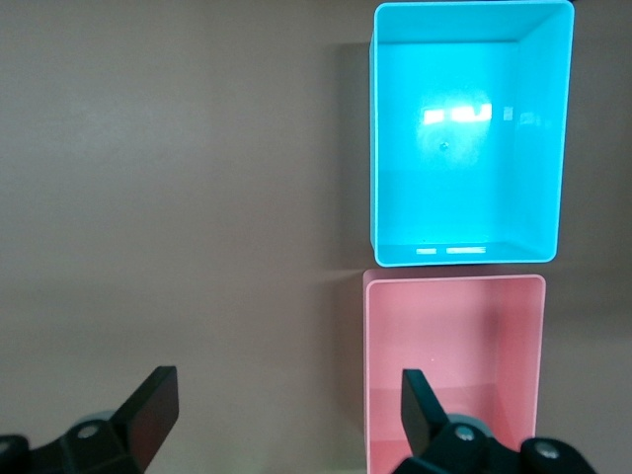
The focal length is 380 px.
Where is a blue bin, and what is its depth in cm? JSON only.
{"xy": [469, 128], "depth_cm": 57.0}
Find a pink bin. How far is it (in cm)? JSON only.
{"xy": [453, 366], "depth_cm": 62.2}
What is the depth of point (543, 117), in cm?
50.6
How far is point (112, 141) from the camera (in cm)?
56.3
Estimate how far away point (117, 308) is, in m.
0.60
